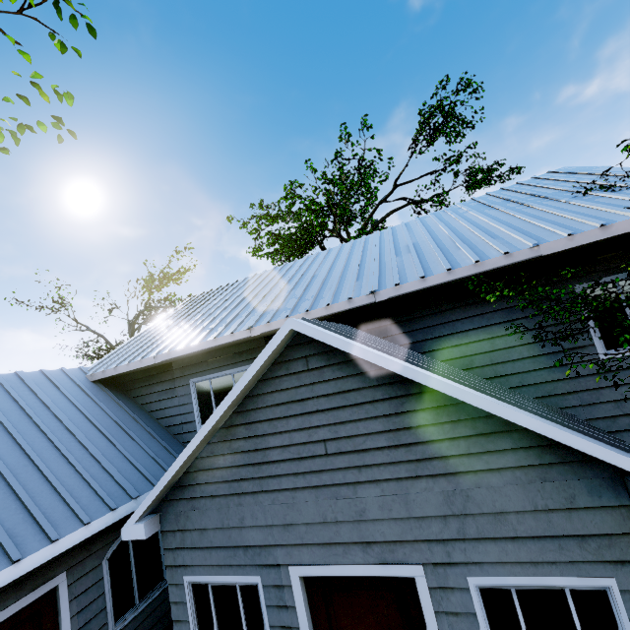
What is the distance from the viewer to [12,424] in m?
6.61

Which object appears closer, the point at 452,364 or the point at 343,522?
the point at 343,522

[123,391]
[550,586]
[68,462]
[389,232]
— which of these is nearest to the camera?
[550,586]

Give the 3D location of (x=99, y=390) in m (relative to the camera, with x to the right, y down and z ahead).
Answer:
(-6.12, 2.14, 8.97)

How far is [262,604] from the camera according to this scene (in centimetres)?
427

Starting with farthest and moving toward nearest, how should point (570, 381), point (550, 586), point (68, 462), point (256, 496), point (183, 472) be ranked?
point (68, 462) → point (570, 381) → point (183, 472) → point (256, 496) → point (550, 586)

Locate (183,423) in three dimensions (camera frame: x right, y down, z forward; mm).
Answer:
(-3598, 2978, 8625)

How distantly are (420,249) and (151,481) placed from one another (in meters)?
8.30

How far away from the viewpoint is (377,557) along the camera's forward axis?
3.82 metres

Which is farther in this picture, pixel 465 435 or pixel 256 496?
pixel 256 496

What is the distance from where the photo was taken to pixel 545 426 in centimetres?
311

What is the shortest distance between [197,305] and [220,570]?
31.4ft

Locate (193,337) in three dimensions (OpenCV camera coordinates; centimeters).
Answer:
(-326, 59, 844)

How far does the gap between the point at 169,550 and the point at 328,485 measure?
2901 mm

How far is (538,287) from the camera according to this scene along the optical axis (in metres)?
4.11

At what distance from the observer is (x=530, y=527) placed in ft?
10.9

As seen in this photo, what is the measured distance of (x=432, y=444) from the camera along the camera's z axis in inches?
147

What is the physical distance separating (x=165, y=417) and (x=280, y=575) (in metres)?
5.97

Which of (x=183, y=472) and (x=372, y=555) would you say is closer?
(x=372, y=555)

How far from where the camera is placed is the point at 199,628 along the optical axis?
183 inches

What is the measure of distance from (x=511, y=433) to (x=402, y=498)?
1466mm

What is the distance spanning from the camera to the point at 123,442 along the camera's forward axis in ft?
25.1

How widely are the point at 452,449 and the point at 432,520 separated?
33.6 inches
